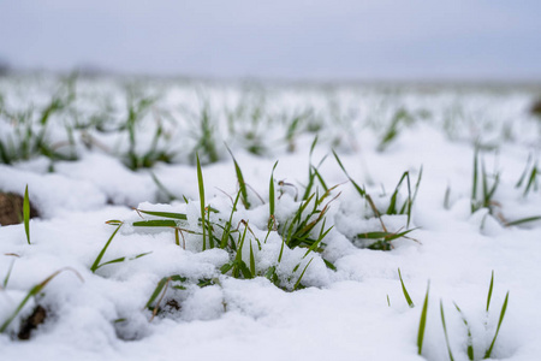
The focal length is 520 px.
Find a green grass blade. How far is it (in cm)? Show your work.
Location: (201, 199)
Edge pixels: (197, 154), (204, 249)
Apparent size = √((204 − 197)² + (249 − 154)²) = 95 px
Physical size ≈ 7.5 cm
Depth = focal length × physical size ÷ apparent size = 520 × 7.5 ÷ 95 = 41.1 cm
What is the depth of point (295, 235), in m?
0.441
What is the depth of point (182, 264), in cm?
38.1
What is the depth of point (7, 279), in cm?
32.9
